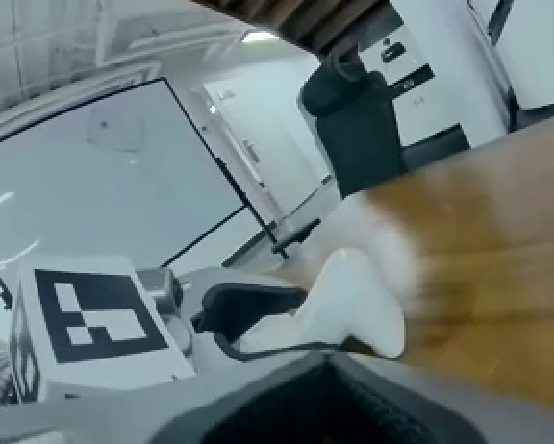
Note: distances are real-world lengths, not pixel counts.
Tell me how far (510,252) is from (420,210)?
0.208m

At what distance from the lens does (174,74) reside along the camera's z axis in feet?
10.642

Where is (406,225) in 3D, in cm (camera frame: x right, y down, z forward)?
(18.8, 0.7, 39.4)

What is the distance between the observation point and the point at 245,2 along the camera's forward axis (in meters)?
2.250

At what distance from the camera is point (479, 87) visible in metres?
1.091

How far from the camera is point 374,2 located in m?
2.155

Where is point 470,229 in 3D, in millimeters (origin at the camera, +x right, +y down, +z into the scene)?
(216, 11, 282)

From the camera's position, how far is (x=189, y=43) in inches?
110.45

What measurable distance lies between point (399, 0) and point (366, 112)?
0.555m

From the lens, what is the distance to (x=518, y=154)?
0.342 metres

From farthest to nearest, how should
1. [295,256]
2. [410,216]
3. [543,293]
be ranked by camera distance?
[295,256]
[410,216]
[543,293]

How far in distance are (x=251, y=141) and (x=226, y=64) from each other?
1.148 meters

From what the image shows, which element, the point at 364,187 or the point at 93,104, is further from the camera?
the point at 93,104

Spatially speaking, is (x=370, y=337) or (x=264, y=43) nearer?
(x=370, y=337)

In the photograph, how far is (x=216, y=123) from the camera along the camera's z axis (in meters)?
3.451

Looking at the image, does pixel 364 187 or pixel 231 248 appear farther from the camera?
pixel 231 248

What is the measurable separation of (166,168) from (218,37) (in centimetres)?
234.0

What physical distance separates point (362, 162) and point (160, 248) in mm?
1008

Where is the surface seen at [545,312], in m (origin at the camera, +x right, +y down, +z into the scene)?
(0.175, 0.064, 0.140)

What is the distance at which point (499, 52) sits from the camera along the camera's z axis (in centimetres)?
97.2

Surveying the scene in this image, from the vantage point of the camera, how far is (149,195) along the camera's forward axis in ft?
4.624

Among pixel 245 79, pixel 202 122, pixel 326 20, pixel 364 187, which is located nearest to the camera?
pixel 364 187

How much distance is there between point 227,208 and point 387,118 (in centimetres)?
108.1
